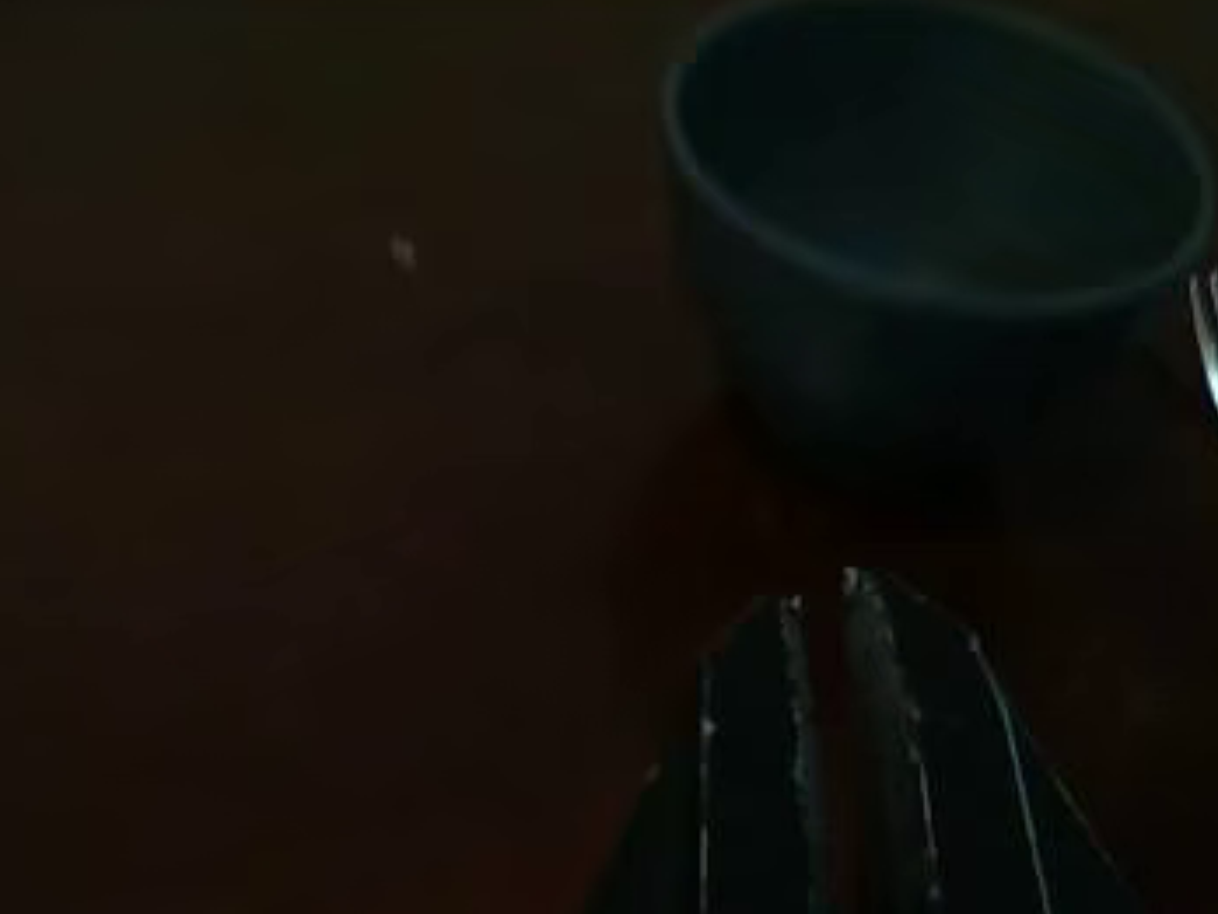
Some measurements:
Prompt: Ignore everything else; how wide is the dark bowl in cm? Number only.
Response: 9.8

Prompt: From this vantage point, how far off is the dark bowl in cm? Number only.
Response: 30.8

